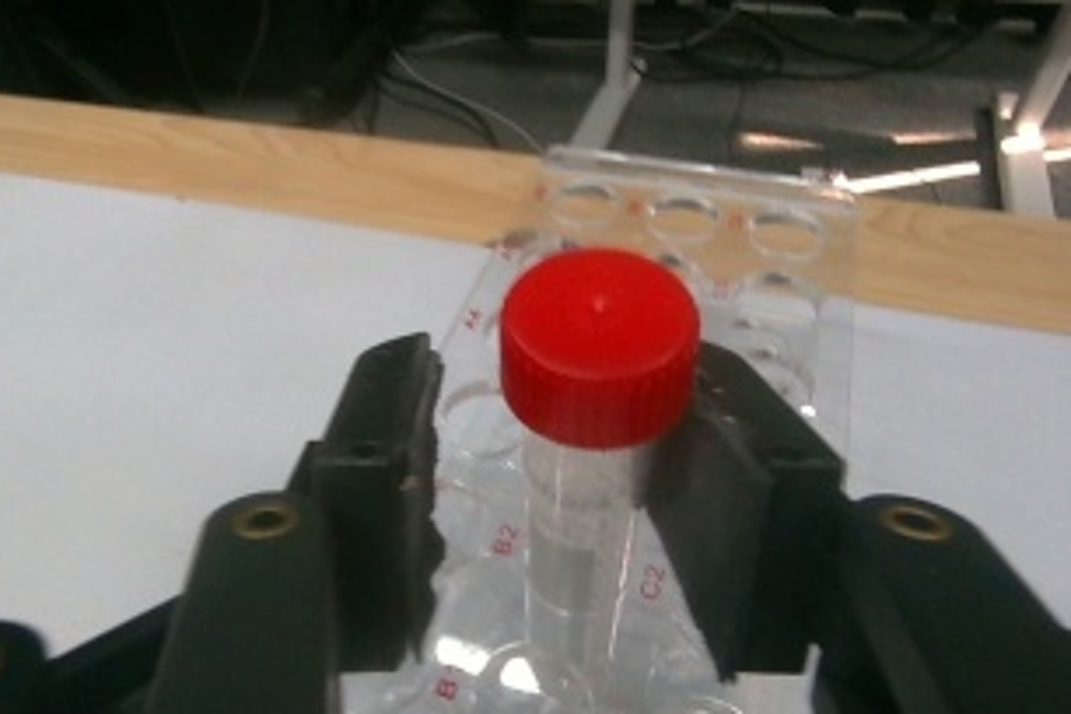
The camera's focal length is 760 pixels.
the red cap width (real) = 16 millimetres
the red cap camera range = 66 millimetres
